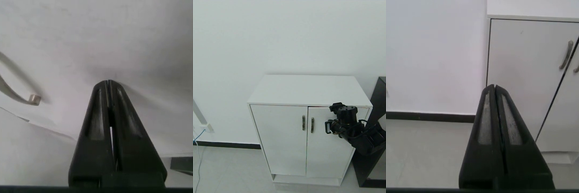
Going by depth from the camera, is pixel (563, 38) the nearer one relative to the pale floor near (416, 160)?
Yes.
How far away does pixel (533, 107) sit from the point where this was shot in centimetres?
68.3
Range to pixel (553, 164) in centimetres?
100.7
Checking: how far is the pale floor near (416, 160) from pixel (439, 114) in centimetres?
31.0
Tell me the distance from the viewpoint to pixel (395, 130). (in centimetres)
112.1
